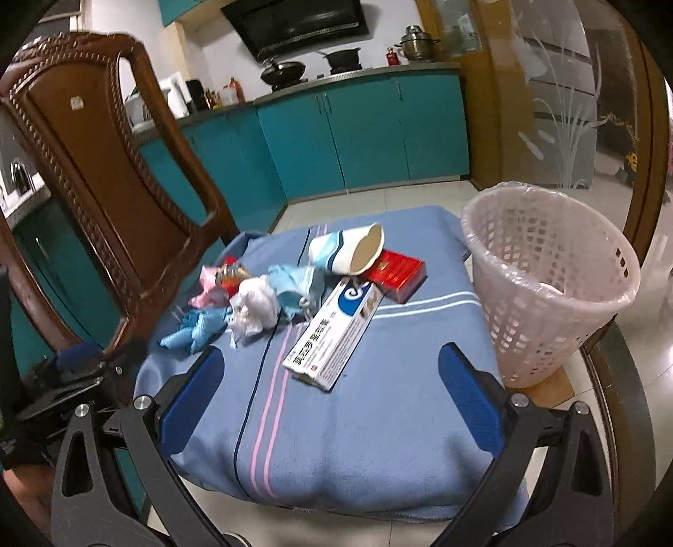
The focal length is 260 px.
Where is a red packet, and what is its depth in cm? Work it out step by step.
Position in the image: (398, 274)
Edge pixels: (378, 257), (416, 288)
Size in pixels = √((416 − 378)² + (288 − 257)²) = 49 px
Real size ≈ 6.0 cm
Depth = focal length × real size ÷ size in pixels = 260 × 6.0 ÷ 49 = 31.8 cm
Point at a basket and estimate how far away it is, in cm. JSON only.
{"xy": [555, 268], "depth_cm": 33.0}
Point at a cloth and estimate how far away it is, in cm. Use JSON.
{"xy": [386, 445], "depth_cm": 17.3}
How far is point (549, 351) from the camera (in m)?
0.223
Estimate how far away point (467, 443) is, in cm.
15.2
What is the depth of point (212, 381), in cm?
9.5
